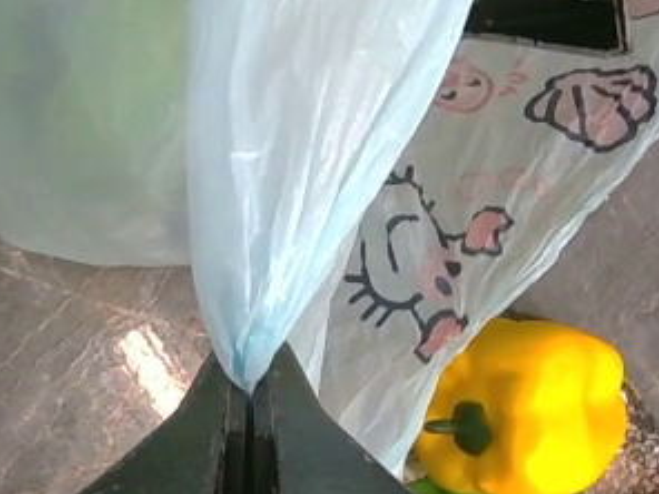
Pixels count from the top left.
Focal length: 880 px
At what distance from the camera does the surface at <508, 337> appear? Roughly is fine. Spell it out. Thirty-five centimetres.
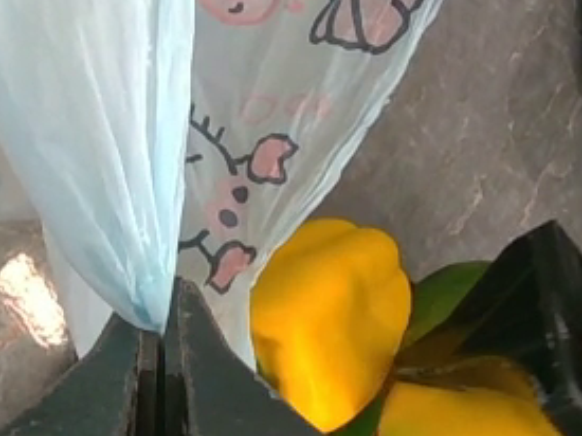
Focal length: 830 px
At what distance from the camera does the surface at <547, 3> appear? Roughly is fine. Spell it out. Fifty-five centimetres.
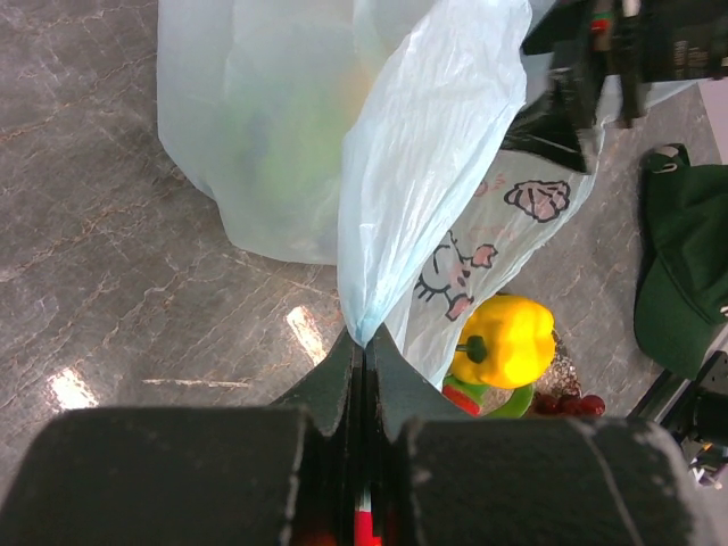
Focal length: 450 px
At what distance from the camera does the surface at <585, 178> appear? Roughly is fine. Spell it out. Thirty-one centimetres.
